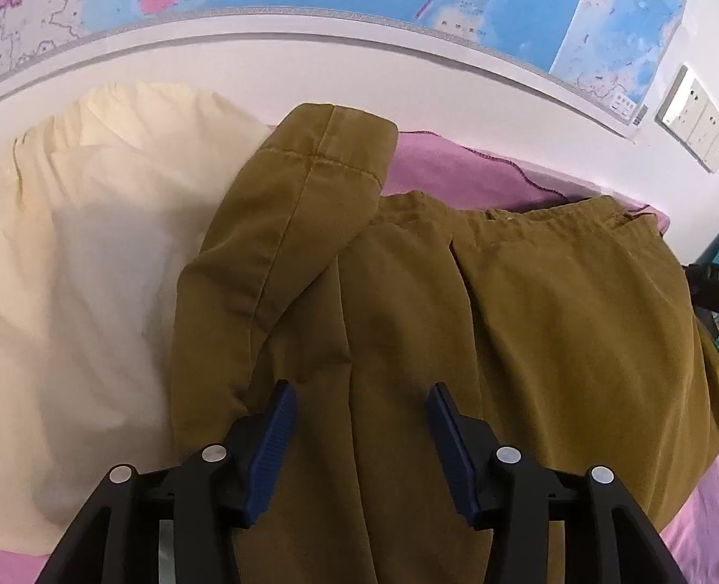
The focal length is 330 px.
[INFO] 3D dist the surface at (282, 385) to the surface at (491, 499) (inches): 2.9
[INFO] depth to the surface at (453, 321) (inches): 5.2
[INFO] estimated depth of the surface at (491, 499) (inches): 2.4
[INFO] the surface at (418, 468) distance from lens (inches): 4.1
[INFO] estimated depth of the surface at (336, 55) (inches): 6.6
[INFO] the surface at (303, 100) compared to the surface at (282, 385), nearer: surface at (282, 385)
